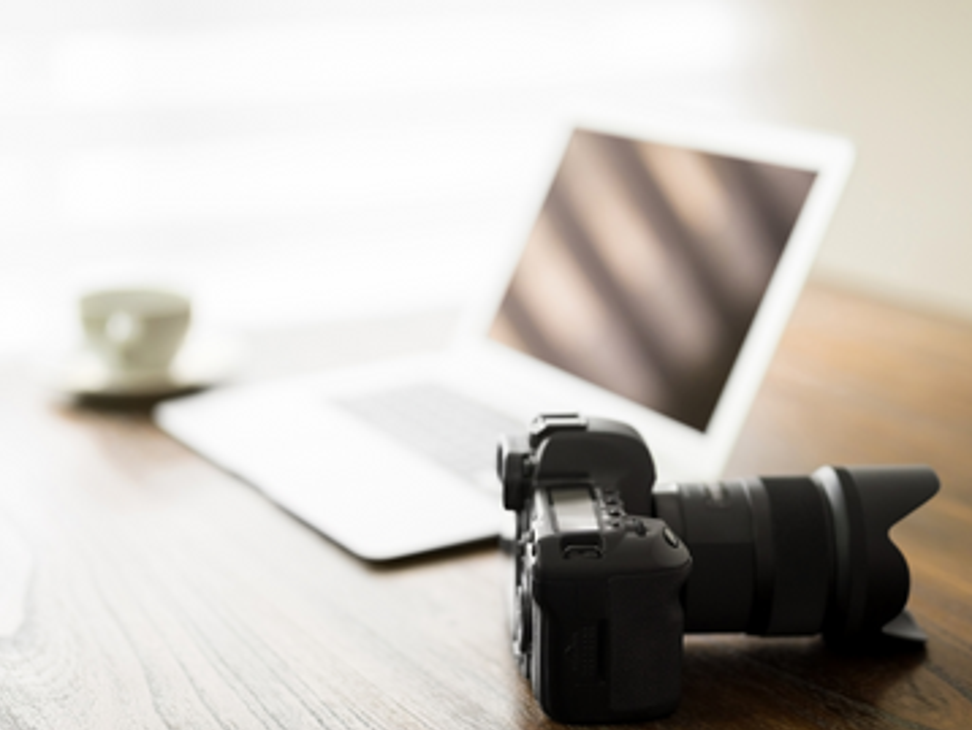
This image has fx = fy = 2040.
Quick one: the dslr camera or the laptop, which is farther out from the camera?
(1) the laptop
(2) the dslr camera
=> (1)
The laptop located at [557, 335] and the laptop keyboard located at [438, 427]: distance?
(1) 0.20 m
(2) 0.10 m
(3) 0.40 m
(4) 0.05 m
=> (2)
What's the distance to the laptop keyboard from the camera position?
(1) 0.15 m
(2) 1.32 m
(3) 0.64 m
(4) 0.31 m
=> (2)
distance from camera to the camera lens?
(1) 1.00 m
(2) 2.04 m
=> (1)
What is the direct line distance between the dslr camera located at [682, 563] and the white saucer located at [156, 381]?
(1) 0.30 m
(2) 0.55 m
=> (2)
What's the distance to the lens zoom ring located at [799, 554] from the camera position?
(1) 1.76 m
(2) 1.00 m
=> (2)
closer to camera: point [164, 525] or the white saucer?
(1) the white saucer
(2) point [164, 525]
=> (2)
Can you tell how far point [620, 280] is from the camera?
(1) 5.19 m
(2) 1.30 m
(3) 2.60 m
(4) 0.65 m
=> (2)
